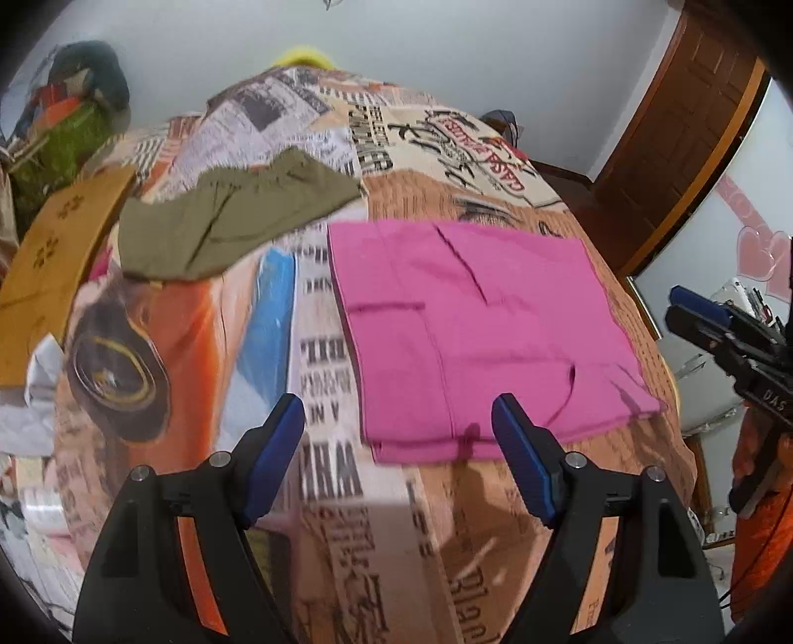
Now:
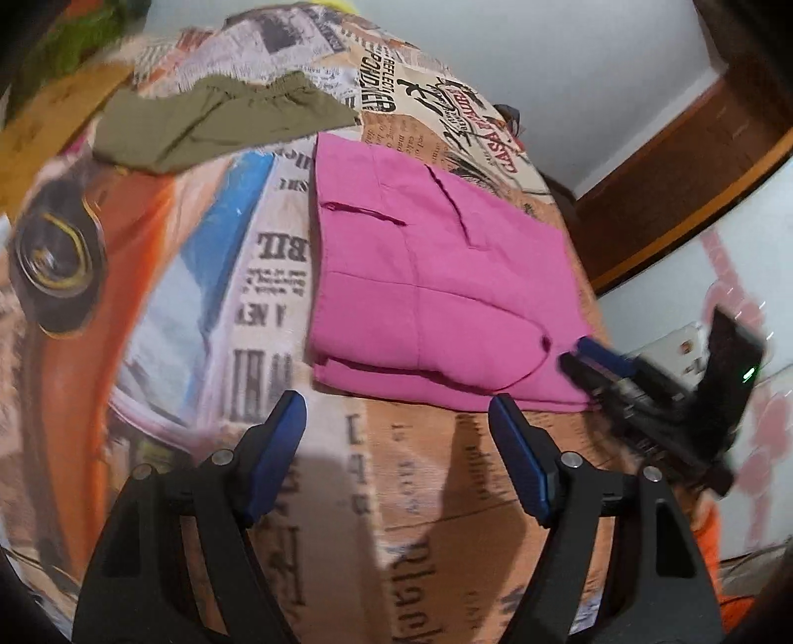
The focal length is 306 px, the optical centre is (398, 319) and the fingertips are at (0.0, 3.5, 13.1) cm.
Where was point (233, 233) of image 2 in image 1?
[278, 344]
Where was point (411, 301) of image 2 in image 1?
[439, 382]
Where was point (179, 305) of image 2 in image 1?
[248, 414]
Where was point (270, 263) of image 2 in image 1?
[317, 367]
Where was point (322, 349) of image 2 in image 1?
[374, 435]
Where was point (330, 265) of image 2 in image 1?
[365, 365]
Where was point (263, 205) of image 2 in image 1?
[298, 312]
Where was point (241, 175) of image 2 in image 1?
[269, 280]
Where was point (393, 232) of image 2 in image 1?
[413, 319]
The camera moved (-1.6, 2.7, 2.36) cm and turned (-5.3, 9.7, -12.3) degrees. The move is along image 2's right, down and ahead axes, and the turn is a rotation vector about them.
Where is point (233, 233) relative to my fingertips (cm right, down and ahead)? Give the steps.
In image 1: (278, 344)
Lens distortion: too large to triangulate
Estimated depth ≈ 14.7 cm
Right of the camera ≈ -9.2 cm
Down from the camera ≈ -4.8 cm
From the fingertips = (right, down, depth) - fingertips = (-9.2, -4.8, 14.7) - (0.0, 3.5, 13.1) = (-9.2, -8.3, 1.6) cm
Between the fingers? no
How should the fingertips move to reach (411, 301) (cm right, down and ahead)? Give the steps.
In image 1: (439, 382)
Lens distortion: small
Without the rotation = (439, 382) rotated by (5.3, -9.7, 12.3) degrees = (376, 354)
Shift in y = 354 - 301 = 53 px
Pixels from centre = 354 - 319 = 35 px
Depth = (focal length · move down - pixels from centre · move ahead) / shift = (306 · 2.7 - 35 · 2.36) / 53 = (826.2 - 82.6) / 53 = 743.6 / 53 = 14.0 cm
Right of the camera = (x - centre x) · depth / focal length = (411 - 398) · 14.0 / 306 = 0.6 cm
Down from the camera = (y - centre y) · depth / focal length = (301 - 319) · 14.0 / 306 = -0.8 cm
From the fingertips = (right, down, depth) - fingertips = (0.6, -0.8, 14.0) - (0.0, 3.5, 13.1) = (0.6, -4.3, 0.9) cm
Between the fingers? no
